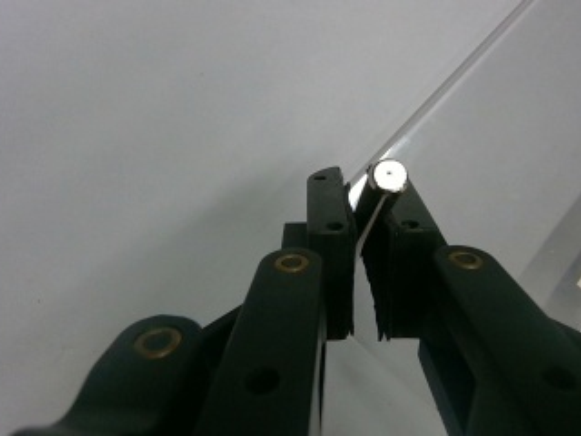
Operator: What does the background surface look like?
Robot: It is a plain, pale grey or white surface.
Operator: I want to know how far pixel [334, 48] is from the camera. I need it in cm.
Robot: 14.2 centimeters
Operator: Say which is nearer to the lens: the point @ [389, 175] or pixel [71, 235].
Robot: the point @ [389, 175]
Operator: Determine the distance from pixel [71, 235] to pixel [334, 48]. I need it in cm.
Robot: 10.5 centimeters
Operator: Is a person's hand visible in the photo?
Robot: No, it is not.
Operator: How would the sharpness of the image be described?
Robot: Somewhat soft and grainy.
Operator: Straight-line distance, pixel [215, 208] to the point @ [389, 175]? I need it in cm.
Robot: 6.2 centimeters
